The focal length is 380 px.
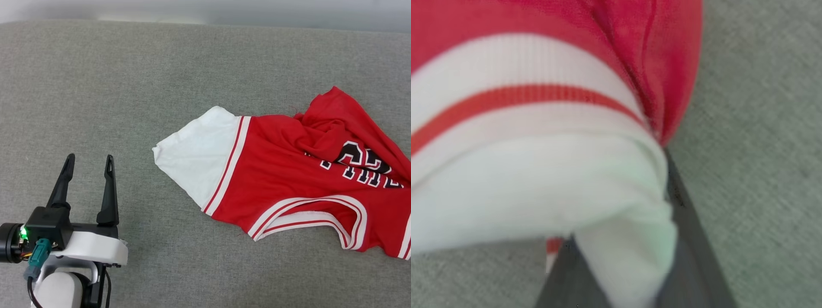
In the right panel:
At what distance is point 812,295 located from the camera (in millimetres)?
108

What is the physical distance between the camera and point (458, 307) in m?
0.104

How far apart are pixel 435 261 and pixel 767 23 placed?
10.7 centimetres

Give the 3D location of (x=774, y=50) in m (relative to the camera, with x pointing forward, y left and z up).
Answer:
(0.094, -0.041, 0.027)

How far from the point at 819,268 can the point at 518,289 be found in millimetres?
86

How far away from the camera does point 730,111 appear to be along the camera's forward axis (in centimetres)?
9.6

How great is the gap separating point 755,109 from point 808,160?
2.1 cm

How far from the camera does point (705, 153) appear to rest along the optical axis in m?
0.098

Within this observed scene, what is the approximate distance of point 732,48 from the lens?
9.3cm

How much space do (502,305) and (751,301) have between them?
0.230 ft

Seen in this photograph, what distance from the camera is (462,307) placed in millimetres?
104

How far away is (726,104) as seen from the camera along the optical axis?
9.5cm

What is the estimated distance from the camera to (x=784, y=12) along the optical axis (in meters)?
0.092

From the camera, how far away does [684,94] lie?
0.292ft

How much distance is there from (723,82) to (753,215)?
0.038 metres

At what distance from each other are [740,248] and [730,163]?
0.082 feet

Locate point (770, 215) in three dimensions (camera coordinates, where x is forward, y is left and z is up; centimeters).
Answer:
(10.3, -4.3, -1.7)

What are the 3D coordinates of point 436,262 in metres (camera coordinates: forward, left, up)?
(0.101, 0.048, -0.029)
